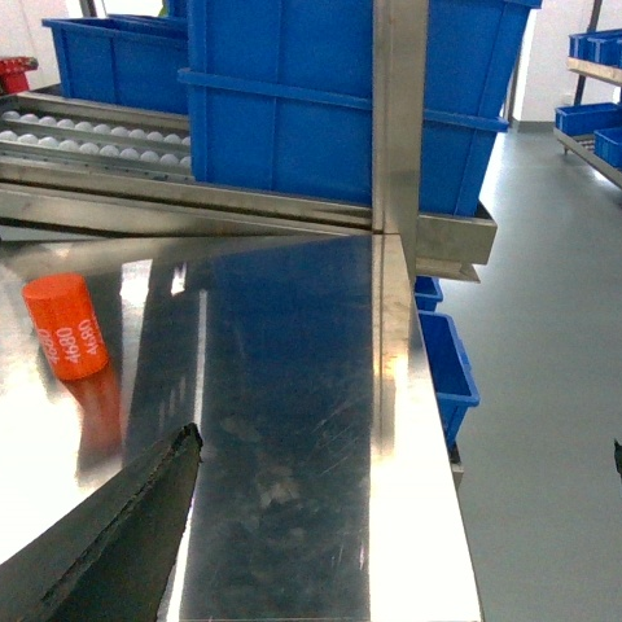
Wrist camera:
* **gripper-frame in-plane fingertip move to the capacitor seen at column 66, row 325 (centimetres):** 26 left and 15 down
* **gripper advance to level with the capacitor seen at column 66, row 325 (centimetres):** 29
